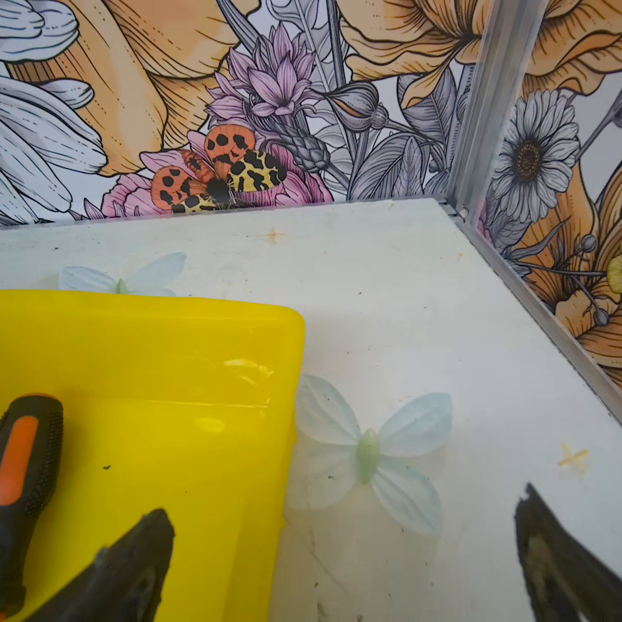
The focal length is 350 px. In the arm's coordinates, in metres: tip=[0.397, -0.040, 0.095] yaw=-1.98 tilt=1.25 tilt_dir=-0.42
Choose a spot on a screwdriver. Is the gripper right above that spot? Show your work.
Screwdriver: at (13, 482)
Spot straight below the gripper: (335, 598)
Offset right in the image ~ -0.147 m
Offset up in the image ~ 0.037 m
Image right, in the arm's axes = (cos(yaw), sin(yaw)) = (cos(-1.98), sin(-1.98)) = (-0.398, -0.917)
Image up, in the arm's axes = (-sin(yaw), cos(yaw)) = (0.917, -0.398)
Move = offset right * image right + offset up * image up = -0.147 * (-0.398, -0.917) + 0.037 * (0.917, -0.398) = (0.092, 0.120) m
Goal = tip + move = (0.397, -0.040) + (0.092, 0.120) = (0.489, 0.080) m
Length of the move = sqrt(0.092**2 + 0.120**2) = 0.151 m
Lined up (within 0.02 m)? 0.151 >= 0.02, so no
